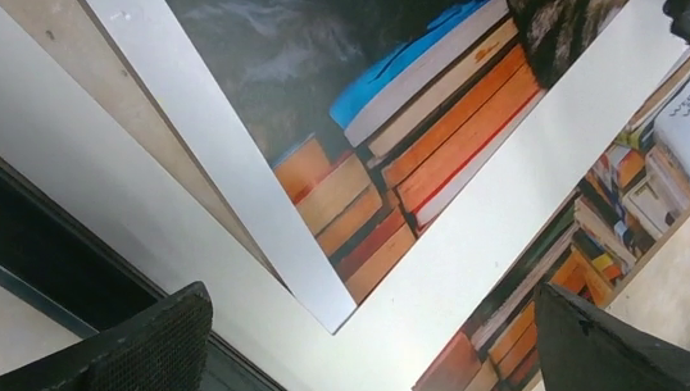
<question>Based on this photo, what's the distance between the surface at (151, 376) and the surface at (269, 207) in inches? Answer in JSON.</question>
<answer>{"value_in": 2.9}</answer>
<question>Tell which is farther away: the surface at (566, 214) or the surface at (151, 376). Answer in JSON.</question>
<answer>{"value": "surface at (566, 214)"}</answer>
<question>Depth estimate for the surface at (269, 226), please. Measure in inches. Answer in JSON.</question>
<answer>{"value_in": 6.9}</answer>
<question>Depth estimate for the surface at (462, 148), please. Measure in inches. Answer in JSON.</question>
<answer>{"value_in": 8.3}</answer>
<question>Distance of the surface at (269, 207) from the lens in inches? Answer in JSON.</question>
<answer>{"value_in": 6.8}</answer>
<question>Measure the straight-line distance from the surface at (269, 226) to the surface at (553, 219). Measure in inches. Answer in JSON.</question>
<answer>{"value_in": 5.6}</answer>
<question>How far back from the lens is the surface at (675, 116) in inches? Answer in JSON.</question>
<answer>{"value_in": 11.2}</answer>
